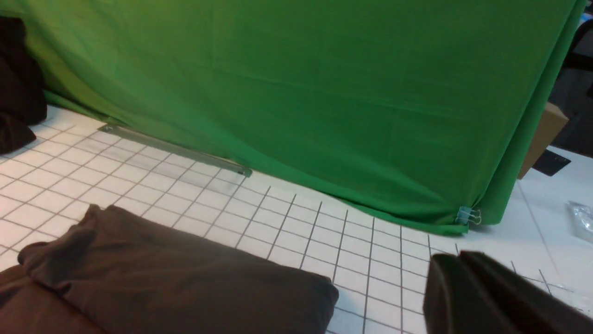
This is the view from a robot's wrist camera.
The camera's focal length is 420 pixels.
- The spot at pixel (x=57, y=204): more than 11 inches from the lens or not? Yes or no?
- Yes.
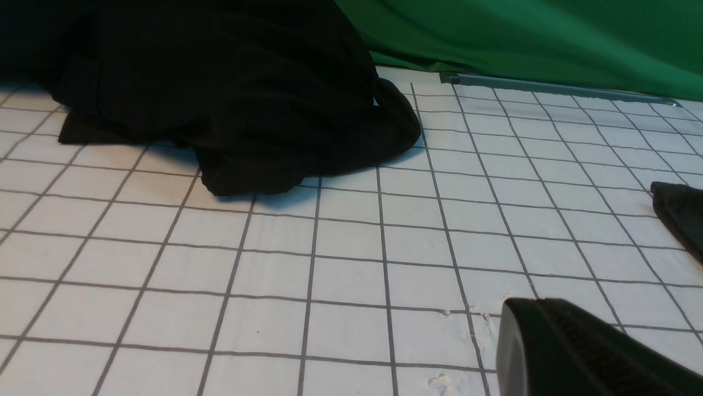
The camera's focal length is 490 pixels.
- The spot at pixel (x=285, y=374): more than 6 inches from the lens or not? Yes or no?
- Yes.
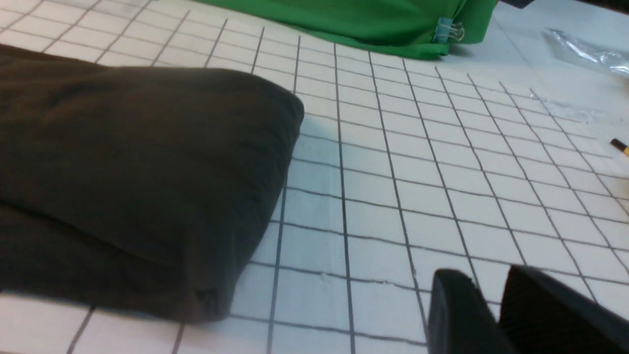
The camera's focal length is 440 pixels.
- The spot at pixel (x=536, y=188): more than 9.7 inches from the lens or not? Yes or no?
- Yes.
